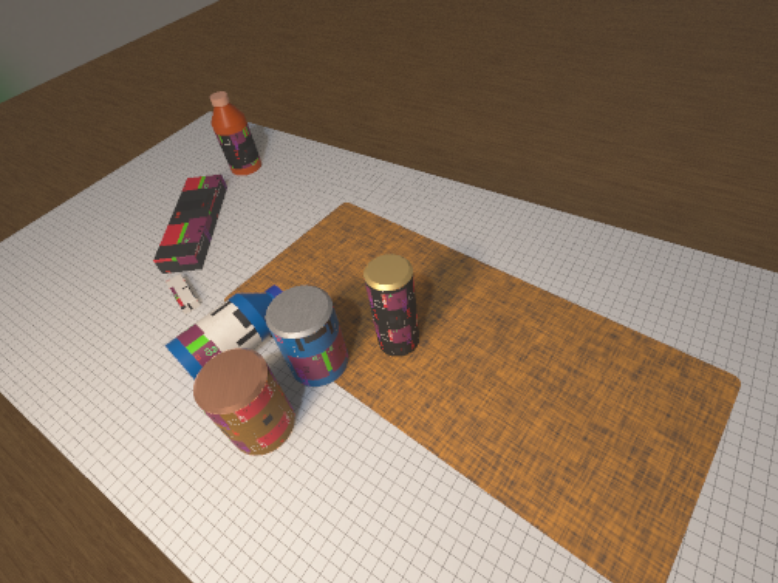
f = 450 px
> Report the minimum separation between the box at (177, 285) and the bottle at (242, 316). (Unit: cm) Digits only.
7.6
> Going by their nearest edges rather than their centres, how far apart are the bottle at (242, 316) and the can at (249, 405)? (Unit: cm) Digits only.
4.5
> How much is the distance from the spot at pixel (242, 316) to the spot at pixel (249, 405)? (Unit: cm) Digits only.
15.5
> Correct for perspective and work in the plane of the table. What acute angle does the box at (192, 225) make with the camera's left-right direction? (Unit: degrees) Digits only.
87
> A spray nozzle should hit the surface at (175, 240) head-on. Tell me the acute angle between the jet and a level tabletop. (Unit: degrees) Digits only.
90
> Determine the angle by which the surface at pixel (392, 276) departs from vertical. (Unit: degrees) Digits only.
88
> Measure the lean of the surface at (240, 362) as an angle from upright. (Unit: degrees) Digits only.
90
